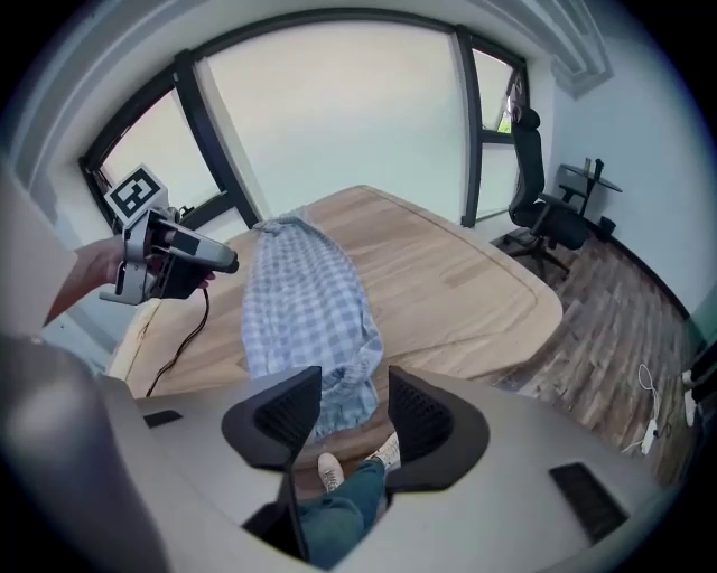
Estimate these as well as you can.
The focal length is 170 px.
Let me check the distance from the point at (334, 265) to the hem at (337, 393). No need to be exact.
About 19 cm.
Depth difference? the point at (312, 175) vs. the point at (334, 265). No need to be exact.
Roughly 63 cm.
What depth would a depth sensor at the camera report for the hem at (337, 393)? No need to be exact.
Depth: 13 cm.
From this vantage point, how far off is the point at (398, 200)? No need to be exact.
It's 46 cm away.
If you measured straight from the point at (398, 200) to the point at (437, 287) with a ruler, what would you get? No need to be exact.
About 35 cm, straight-line.
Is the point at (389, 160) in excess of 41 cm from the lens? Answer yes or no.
yes
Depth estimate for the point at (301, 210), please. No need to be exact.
I'd estimate 59 cm.
